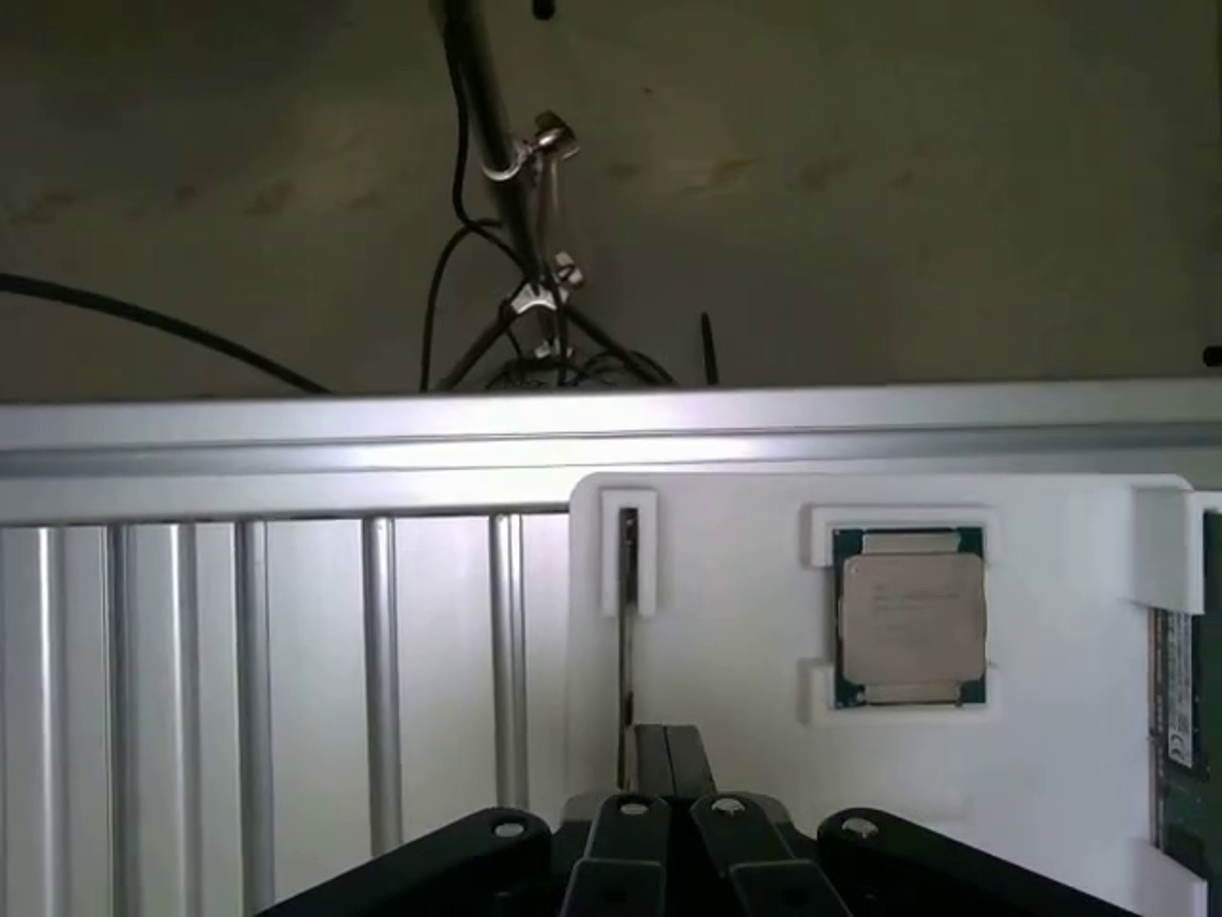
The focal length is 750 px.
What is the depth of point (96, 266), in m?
1.078
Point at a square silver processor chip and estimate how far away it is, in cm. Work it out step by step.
Pixel: (909, 606)
Edge pixels: (910, 555), (913, 702)
Size in pixels = √((913 - 910)² + (702 - 555)²) = 147 px
Physical size ≈ 4.3 cm
Depth = focal length × physical size / size in pixels = 750 × 4.3 / 147 = 21.9 cm
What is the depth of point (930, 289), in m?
1.116
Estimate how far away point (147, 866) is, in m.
0.228
